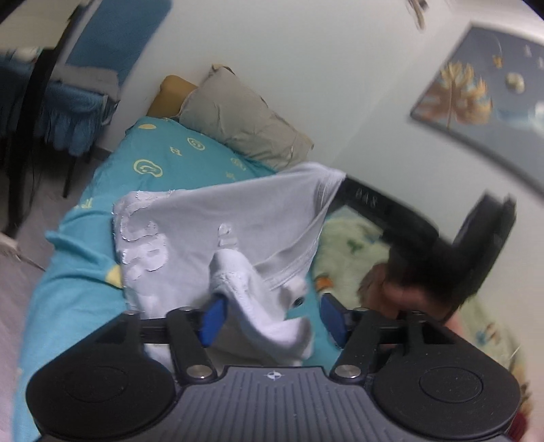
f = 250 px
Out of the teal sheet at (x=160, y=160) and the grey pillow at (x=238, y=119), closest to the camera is the teal sheet.
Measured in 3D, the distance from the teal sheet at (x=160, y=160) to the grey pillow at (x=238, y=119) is 55.4 centimetres.
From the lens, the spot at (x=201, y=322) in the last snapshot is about 9.5 centimetres away.
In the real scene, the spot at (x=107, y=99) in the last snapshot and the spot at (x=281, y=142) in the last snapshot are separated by 78.6 centimetres, point to point.
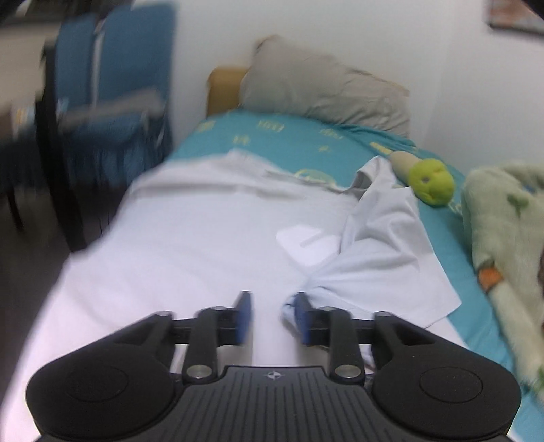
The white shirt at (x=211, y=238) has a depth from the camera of 22.5 centimetres.
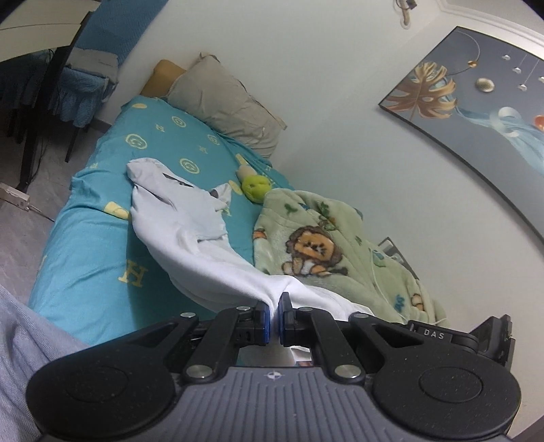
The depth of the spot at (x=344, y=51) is 126.1 centimetres.
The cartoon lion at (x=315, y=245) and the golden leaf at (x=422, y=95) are 114.3 centimetres apart.
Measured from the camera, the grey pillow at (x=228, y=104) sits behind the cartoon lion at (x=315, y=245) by 45.3 centimetres.
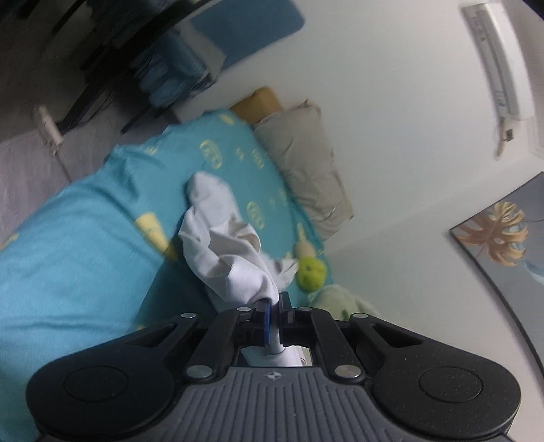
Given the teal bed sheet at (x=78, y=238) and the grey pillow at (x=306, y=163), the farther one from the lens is the grey pillow.
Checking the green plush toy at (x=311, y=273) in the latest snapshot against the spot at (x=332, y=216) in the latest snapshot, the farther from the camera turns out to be the spot at (x=332, y=216) in the latest snapshot.
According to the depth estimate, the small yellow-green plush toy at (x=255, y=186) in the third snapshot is 94.1 centimetres from the camera.
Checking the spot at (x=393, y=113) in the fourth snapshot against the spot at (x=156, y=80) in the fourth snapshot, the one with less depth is the spot at (x=156, y=80) in the fourth snapshot.
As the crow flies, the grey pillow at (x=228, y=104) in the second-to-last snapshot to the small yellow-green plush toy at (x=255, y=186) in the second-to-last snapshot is 54.8 centimetres.
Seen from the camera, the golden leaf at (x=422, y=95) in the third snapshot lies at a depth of 107.1 centimetres.
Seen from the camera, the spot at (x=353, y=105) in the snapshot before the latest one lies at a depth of 146.2 centimetres.
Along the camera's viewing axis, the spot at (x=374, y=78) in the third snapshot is 138.1 centimetres out.
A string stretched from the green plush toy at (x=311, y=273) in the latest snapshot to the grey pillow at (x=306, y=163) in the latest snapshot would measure 55.7 centimetres.
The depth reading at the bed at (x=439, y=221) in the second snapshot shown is 36.4 centimetres.
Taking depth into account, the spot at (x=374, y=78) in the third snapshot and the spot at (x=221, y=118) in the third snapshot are 108.7 centimetres apart.
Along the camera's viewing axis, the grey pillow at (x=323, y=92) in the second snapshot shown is 75.5 centimetres out.
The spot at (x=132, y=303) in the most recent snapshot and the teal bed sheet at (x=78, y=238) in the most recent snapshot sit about 8.4 centimetres from each other.
